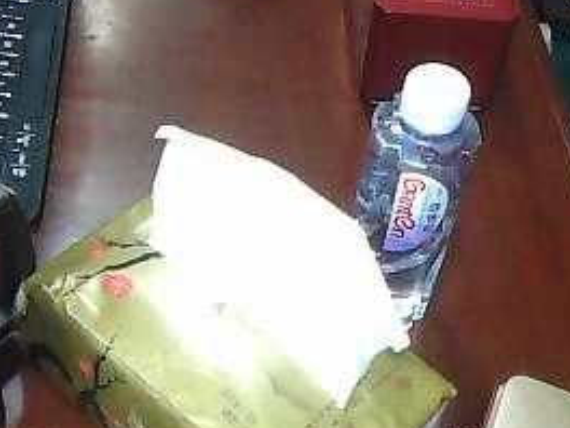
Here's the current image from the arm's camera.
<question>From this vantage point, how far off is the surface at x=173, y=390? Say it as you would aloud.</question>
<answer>forty-five centimetres</answer>
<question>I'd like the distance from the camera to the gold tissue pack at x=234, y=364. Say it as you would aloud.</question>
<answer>forty-six centimetres</answer>
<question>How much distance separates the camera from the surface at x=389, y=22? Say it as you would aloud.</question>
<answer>sixty-five centimetres</answer>
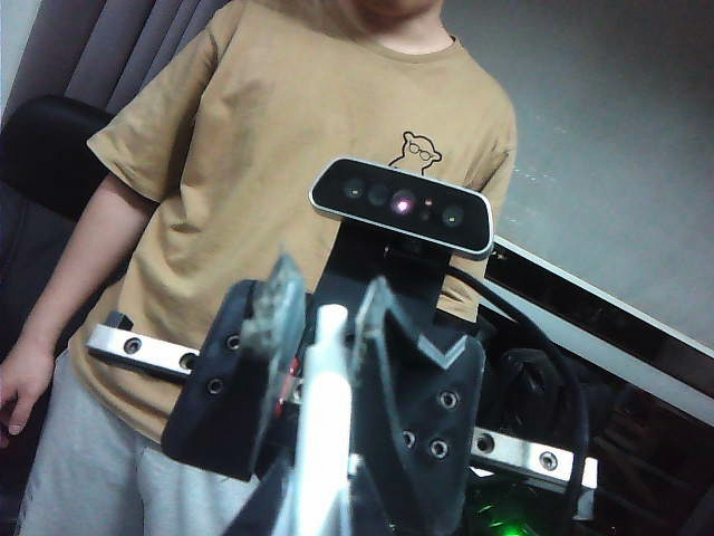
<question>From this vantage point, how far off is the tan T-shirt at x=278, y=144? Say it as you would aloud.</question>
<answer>fifty-four centimetres</answer>
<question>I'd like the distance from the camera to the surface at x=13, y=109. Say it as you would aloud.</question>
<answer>one hundred twenty-seven centimetres</answer>
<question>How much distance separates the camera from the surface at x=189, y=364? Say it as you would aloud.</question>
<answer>eighteen centimetres</answer>
